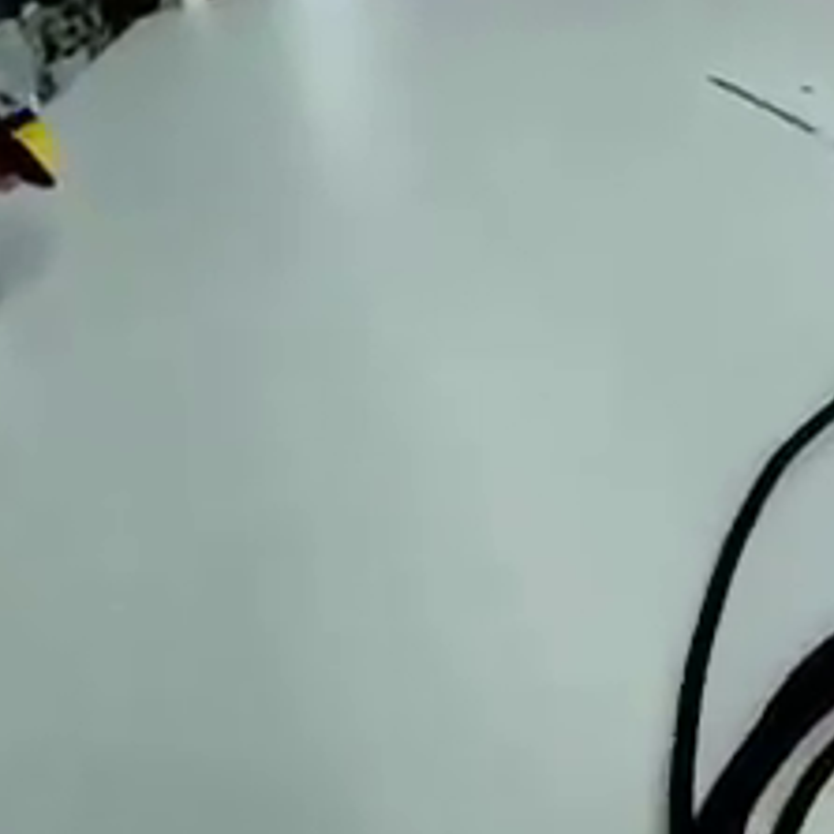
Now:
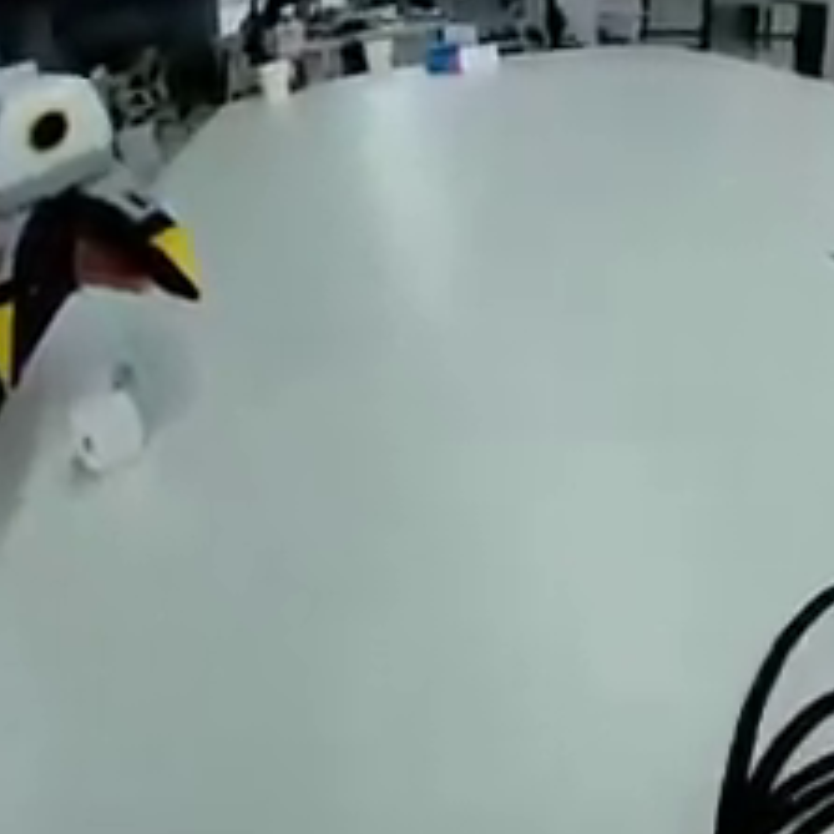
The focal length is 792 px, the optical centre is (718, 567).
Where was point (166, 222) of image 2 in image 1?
[29, 116]
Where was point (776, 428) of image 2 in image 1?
[608, 225]
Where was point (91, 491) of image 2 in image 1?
out of view
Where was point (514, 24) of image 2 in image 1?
out of view
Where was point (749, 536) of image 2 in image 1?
[552, 323]
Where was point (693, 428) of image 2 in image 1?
[518, 230]
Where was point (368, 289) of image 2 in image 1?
[231, 150]
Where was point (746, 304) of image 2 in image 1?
[608, 125]
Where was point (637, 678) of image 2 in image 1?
[394, 467]
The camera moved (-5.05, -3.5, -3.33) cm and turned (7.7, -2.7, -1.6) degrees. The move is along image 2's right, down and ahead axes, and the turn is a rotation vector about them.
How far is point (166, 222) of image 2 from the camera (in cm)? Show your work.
In image 1: (29, 116)
Lens distortion: too large to triangulate
Estimated depth ≈ 32.4 cm
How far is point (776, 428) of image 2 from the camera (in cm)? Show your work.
In image 1: (608, 225)
Lens distortion: too large to triangulate
Estimated depth ≈ 33.8 cm
